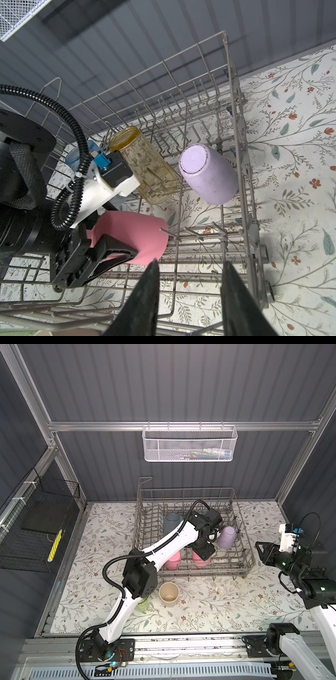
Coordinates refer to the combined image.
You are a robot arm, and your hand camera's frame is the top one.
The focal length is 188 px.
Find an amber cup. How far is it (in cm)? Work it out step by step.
Pixel: (146, 166)
Edges: (122, 130), (168, 199)
Size in pixels = √((168 - 122)² + (199 - 130)²) = 83 px
Physical size ≈ 15.3 cm
Depth = focal length · physical size / size in pixels = 188 · 15.3 / 83 = 34.7 cm
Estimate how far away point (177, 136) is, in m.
0.548
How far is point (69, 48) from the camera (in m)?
0.534
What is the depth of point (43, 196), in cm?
18.9
